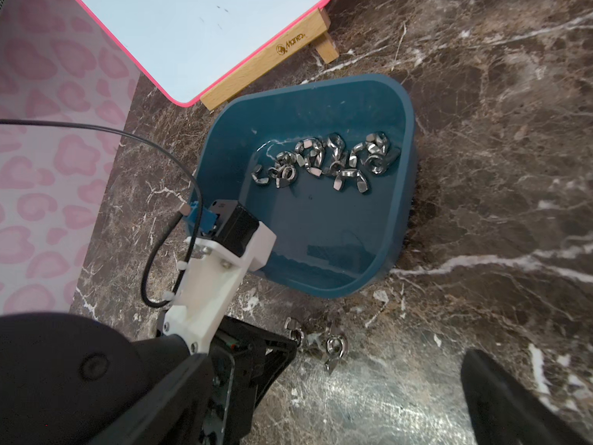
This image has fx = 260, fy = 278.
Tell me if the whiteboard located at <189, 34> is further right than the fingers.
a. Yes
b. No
b

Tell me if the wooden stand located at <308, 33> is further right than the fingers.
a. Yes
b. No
b

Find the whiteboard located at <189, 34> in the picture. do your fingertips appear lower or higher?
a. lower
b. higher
a

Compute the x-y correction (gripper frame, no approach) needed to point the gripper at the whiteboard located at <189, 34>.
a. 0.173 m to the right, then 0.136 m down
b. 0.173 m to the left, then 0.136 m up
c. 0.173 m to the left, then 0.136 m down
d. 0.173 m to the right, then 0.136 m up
b

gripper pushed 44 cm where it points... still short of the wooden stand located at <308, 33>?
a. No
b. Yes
a

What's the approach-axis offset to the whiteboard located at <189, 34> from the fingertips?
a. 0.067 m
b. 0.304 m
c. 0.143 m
b

